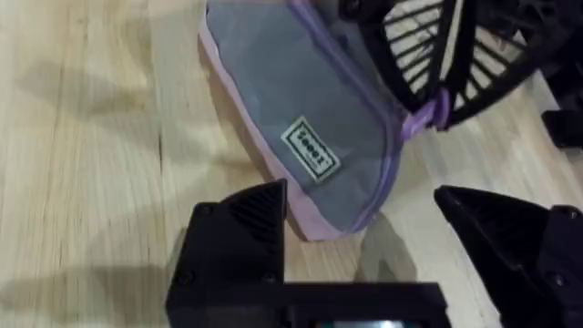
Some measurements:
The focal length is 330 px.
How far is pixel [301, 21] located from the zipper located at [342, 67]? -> 4cm
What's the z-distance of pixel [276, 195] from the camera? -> 17cm
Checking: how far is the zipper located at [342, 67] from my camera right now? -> 19cm
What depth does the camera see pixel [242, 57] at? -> 23cm
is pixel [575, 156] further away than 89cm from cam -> no
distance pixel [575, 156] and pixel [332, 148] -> 33cm
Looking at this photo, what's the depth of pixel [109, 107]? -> 24cm
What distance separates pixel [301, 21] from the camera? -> 20cm
